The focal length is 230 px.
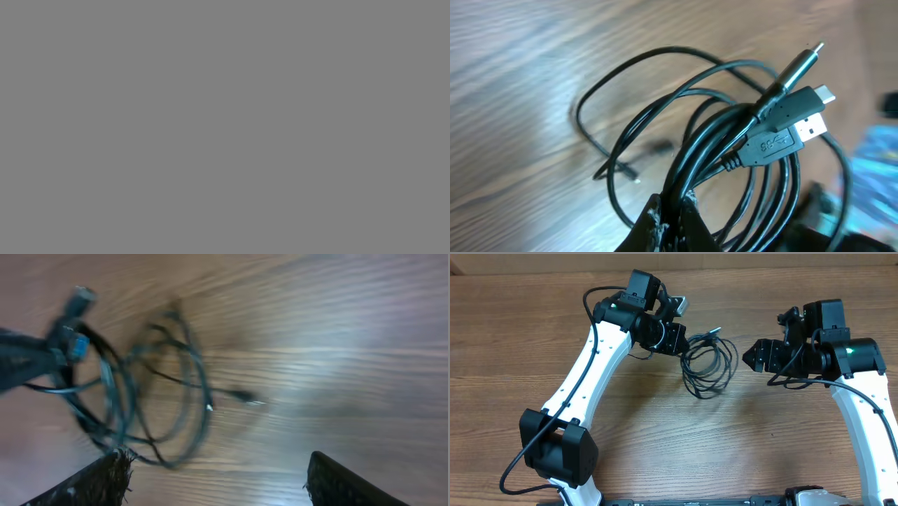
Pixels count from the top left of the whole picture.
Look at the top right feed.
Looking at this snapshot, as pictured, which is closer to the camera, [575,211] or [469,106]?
[469,106]

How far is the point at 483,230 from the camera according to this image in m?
0.215

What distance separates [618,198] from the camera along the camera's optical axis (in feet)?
0.936

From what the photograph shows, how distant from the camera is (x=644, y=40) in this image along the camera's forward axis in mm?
297

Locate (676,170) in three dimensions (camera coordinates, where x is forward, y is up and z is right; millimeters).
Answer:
(88, -17, 1)

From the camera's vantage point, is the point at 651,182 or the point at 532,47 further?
the point at 651,182

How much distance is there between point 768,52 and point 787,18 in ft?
0.333

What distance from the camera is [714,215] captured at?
375 millimetres

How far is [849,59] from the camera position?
24.72 inches

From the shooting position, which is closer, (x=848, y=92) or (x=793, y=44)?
(x=793, y=44)

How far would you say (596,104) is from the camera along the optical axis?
0.267 m

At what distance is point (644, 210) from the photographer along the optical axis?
0.251 ft

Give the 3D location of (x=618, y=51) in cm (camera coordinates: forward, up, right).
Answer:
(27.9, 9.1, -6.9)

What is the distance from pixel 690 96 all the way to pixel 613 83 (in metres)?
0.115

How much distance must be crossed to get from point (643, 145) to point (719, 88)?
15.9 centimetres

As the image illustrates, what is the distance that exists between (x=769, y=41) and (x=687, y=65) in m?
0.206

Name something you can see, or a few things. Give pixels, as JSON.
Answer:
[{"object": "cables", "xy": [691, 151]}]

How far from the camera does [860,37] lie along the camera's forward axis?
66.0 cm
